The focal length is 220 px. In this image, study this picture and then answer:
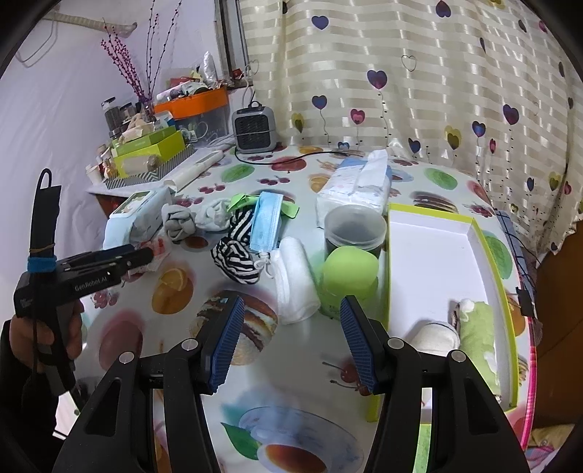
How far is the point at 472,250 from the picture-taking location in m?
0.254

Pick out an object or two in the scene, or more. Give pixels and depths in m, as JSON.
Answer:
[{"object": "mask", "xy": [266, 227], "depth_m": 0.286}, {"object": "tray", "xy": [452, 255], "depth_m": 0.255}]

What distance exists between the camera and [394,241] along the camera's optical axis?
287mm

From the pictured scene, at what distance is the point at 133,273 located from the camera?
290mm

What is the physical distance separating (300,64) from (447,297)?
697mm

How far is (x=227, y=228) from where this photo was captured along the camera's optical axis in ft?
1.136

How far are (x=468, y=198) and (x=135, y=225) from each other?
630 millimetres

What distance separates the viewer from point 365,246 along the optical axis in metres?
0.213

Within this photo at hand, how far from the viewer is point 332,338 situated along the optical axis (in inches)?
8.01

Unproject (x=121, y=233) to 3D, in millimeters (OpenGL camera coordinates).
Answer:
(-281, 18, -297)

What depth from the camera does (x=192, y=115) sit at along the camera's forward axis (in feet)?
2.160

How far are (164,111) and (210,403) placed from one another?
2.991ft

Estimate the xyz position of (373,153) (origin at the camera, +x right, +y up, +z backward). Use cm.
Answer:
(13.9, 15.0, -33.2)

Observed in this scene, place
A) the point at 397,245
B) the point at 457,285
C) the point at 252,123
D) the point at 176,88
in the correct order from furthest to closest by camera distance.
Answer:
the point at 176,88, the point at 252,123, the point at 397,245, the point at 457,285

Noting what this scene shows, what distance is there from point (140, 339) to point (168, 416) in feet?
0.763

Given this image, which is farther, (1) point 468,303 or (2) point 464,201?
(2) point 464,201

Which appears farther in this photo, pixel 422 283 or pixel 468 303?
pixel 422 283

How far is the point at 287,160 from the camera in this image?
1.762 ft
